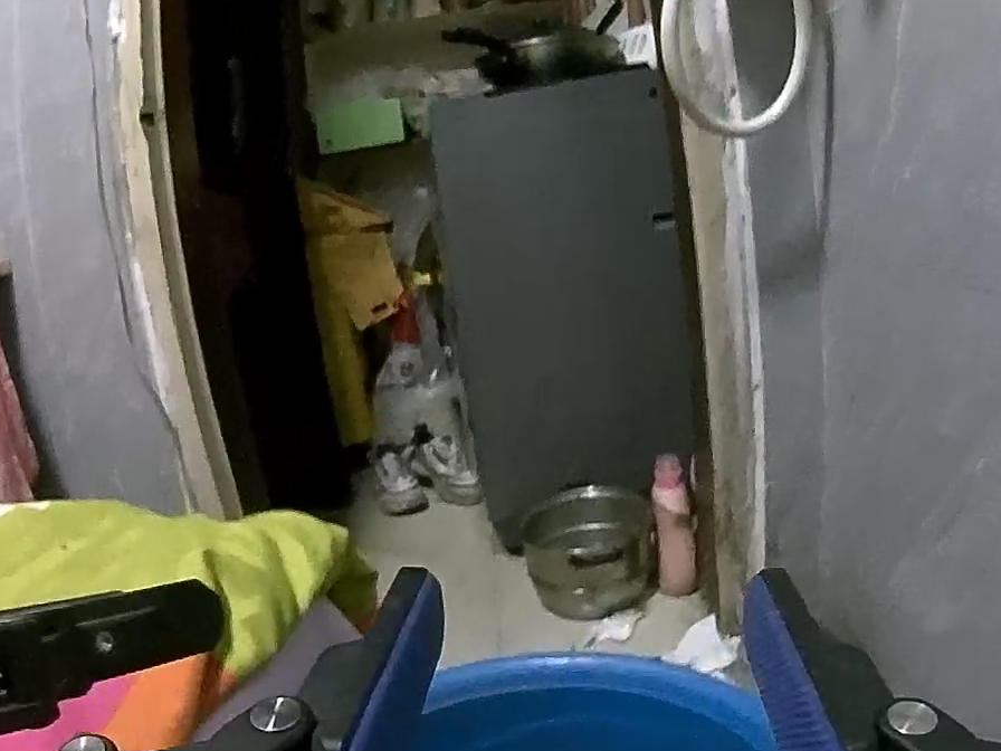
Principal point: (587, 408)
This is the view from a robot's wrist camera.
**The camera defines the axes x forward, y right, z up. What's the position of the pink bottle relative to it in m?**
(1.081, 0.146, -0.168)

